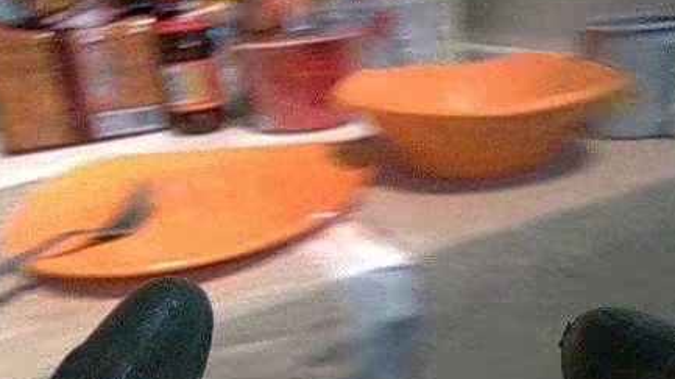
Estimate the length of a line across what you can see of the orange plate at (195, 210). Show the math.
Physical size ≈ 20.9 cm
Edge pixels: (7, 227), (353, 197)
Size in the image = √((353 − 7)² + (227 − 197)²) = 347 px
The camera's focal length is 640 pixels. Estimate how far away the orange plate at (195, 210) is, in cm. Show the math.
Depth = focal length × physical size / size in the image = 640 × 20.9 / 347 = 38.5 cm
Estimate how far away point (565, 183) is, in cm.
39.2
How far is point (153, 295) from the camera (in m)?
0.093
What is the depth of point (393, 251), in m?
0.327
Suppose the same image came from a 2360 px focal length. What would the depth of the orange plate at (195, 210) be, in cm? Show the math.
Depth = focal length × physical size / size in the image = 2360 × 20.9 / 347 = 142.1 cm
